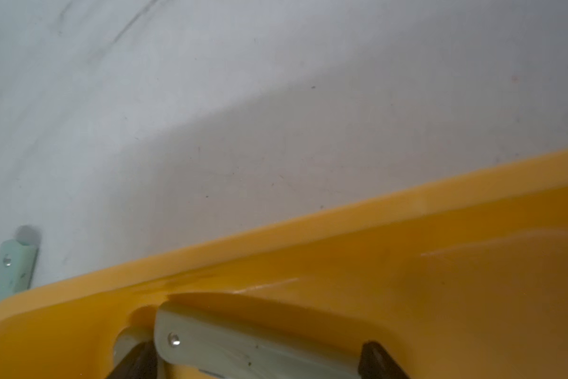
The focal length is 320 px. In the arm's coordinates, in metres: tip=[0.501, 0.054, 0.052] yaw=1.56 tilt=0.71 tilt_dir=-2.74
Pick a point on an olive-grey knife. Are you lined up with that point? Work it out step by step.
Olive-grey knife: pixel (248, 360)
Spot straight below the gripper: (269, 349)
Gap right in the picture ≈ -0.007 m
Gap up in the picture ≈ -0.004 m
Picture right, in the arm's axes = (cos(yaw), sin(yaw)) = (cos(1.56), sin(1.56)) = (0.011, 1.000)
Picture up, in the arm's axes = (-sin(yaw), cos(yaw)) = (-1.000, 0.011)
Move = gap right × picture right + gap up × picture up = -0.007 × (0.011, 1.000) + (-0.004) × (-1.000, 0.011) = (0.004, -0.007) m
New position = tip + move = (0.501, 0.054) + (0.004, -0.007) = (0.505, 0.047) m
Distance to move = √(0.004² + (-0.007)²) = 0.008 m
Lined up (within 0.02 m)? 0.008 < 0.02, so yes
